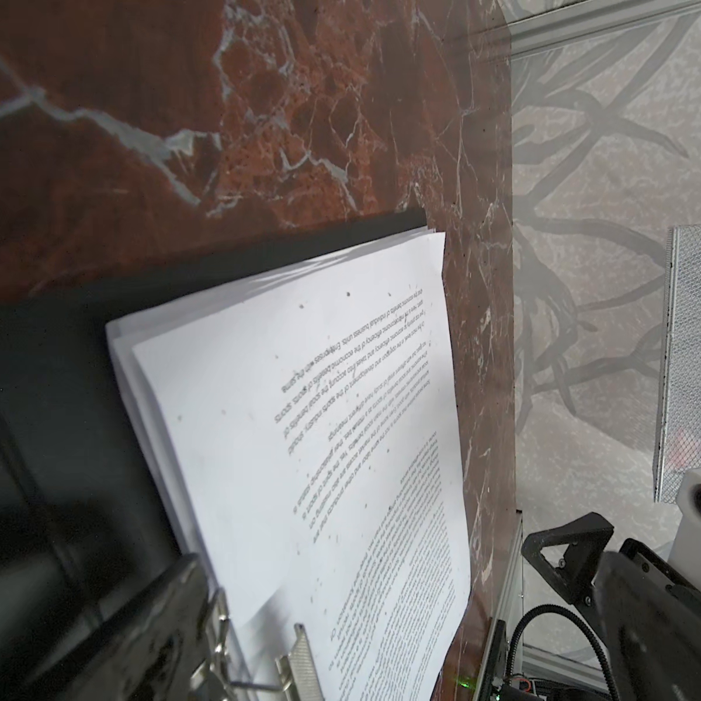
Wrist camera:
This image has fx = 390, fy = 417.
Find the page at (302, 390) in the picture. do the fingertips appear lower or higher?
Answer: The fingertips are lower in the picture.
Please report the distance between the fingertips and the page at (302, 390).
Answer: Looks like 77 mm.
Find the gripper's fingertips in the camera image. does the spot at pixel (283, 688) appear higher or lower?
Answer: In the camera image, the spot at pixel (283, 688) appears lower than the gripper's fingertips.
